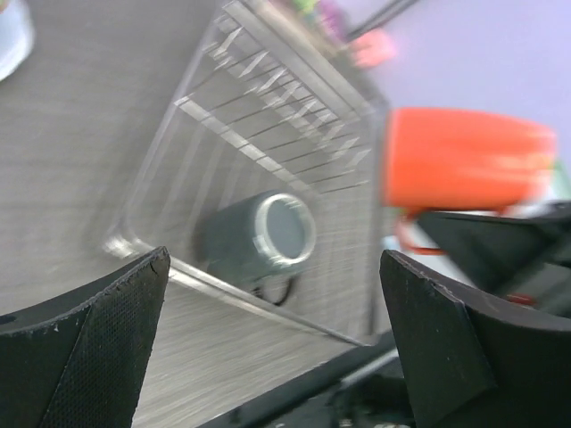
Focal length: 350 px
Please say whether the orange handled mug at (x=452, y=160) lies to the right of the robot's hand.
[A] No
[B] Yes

[B]

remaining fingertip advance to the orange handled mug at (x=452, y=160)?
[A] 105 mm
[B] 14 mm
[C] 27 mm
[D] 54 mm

[A]

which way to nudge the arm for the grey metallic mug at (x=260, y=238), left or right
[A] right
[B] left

[B]

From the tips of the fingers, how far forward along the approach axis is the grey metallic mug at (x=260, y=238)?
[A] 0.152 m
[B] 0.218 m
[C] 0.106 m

[C]

